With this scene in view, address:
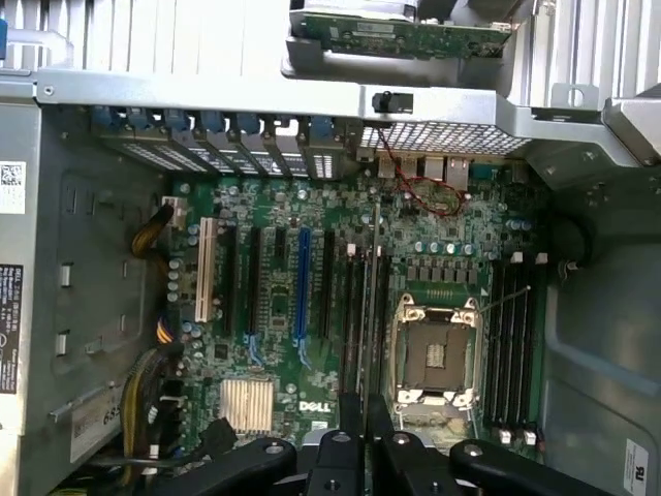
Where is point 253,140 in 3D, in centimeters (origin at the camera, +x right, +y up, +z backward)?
(-4.6, 6.8, -24.5)

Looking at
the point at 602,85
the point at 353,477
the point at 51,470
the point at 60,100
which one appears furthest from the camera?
the point at 602,85

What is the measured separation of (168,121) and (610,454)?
34.1cm

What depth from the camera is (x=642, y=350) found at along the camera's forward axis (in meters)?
0.234

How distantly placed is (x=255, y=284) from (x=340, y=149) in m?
0.149

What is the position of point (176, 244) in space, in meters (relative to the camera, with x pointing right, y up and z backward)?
(-0.132, 0.007, -0.348)

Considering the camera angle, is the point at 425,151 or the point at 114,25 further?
the point at 114,25

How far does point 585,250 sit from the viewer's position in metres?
0.297

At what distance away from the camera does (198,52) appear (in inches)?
14.41

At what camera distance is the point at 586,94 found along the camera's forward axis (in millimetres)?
210

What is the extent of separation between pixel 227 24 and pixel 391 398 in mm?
362

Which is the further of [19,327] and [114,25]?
[114,25]

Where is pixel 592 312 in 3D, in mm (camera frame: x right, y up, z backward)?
(188, -43, -289)

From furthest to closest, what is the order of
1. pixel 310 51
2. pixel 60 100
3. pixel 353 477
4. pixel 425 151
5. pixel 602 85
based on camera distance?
pixel 602 85 → pixel 310 51 → pixel 425 151 → pixel 60 100 → pixel 353 477

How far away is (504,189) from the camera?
34.7 centimetres

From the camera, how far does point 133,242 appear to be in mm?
281

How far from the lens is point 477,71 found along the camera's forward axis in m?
0.342

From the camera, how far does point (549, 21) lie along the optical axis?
36.7cm

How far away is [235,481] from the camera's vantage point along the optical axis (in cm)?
8.2

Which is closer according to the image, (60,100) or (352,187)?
(60,100)

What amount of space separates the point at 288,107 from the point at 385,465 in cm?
16.0

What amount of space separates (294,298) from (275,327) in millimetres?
30

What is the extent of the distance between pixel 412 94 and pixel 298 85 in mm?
55
